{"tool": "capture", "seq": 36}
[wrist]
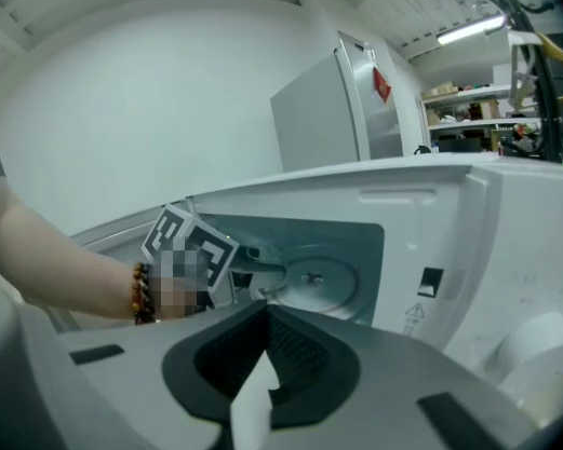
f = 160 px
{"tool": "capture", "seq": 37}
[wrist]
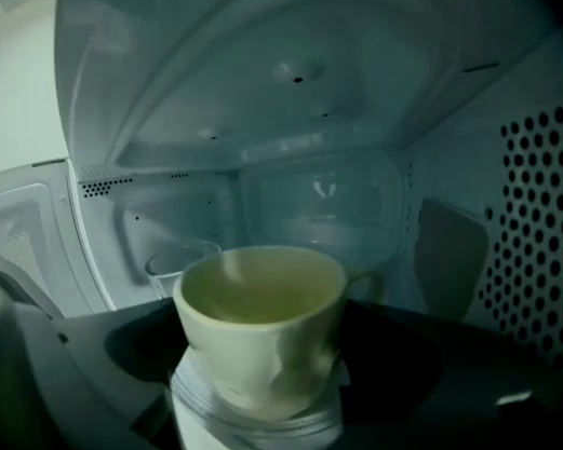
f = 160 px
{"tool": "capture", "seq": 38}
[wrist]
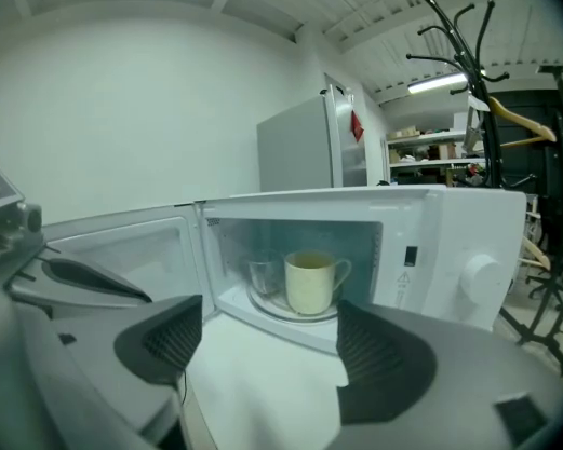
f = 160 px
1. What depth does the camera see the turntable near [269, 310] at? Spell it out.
twenty-seven centimetres
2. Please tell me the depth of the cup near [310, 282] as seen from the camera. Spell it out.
twenty-four centimetres
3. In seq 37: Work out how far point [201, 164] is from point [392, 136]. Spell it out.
twenty-five centimetres
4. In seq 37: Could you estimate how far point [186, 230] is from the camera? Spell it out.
twenty-four centimetres
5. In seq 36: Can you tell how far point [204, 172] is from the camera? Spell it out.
eighty-two centimetres
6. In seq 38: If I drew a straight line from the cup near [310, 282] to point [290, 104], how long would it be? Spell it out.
one hundred forty-nine centimetres
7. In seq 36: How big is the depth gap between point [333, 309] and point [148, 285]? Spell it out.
eleven centimetres
